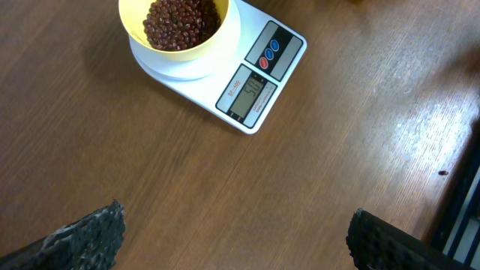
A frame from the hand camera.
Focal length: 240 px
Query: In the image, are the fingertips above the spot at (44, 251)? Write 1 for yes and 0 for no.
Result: 1.
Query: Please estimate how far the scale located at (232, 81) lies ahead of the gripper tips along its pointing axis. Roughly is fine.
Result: Approx. 24 centimeters.
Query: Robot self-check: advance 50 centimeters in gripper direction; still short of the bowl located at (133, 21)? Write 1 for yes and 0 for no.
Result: 0
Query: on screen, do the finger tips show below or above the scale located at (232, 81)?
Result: The finger tips appear below the scale located at (232, 81) in the picture.
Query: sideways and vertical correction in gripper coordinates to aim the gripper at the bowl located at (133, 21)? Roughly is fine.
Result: Move the gripper 12 centimeters to the left and 7 centimeters up.
